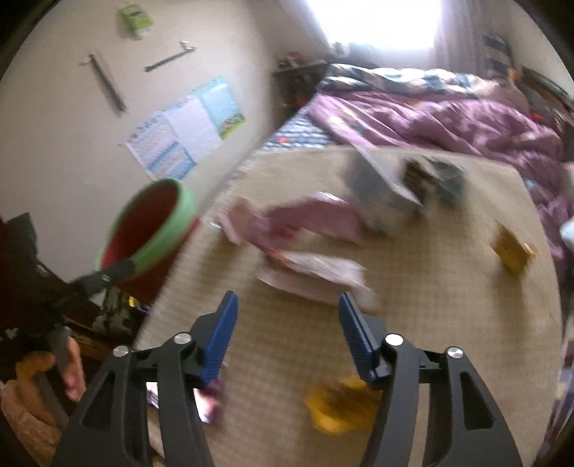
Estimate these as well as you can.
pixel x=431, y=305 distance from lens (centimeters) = 17
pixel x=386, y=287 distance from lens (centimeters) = 20
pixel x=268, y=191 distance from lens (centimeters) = 34
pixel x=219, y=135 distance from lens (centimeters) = 180
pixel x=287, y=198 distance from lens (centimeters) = 32
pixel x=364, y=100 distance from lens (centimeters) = 117
